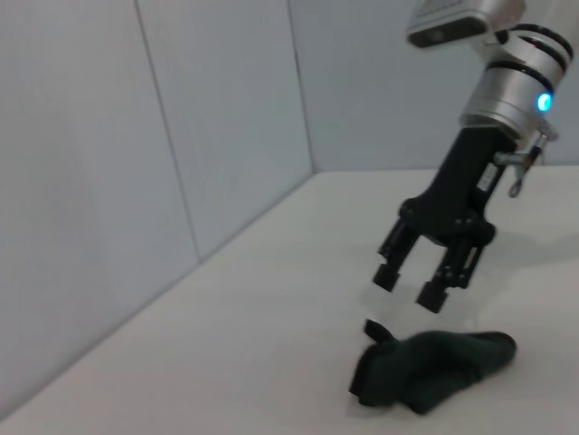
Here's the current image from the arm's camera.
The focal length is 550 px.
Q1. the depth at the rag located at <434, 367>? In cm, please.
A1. 41.5 centimetres.

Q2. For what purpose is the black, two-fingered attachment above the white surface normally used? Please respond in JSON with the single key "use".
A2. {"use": "grasping and holding objects"}

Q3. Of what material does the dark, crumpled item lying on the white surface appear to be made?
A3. It appears to be made of fabric.

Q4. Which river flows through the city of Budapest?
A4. The Danube

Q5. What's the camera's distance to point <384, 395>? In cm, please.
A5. 40.3 centimetres.

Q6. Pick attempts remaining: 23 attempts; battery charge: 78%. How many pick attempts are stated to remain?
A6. There are 23 pick attempts remaining.

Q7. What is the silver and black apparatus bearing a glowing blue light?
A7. It is a robotic arm with a gripper.

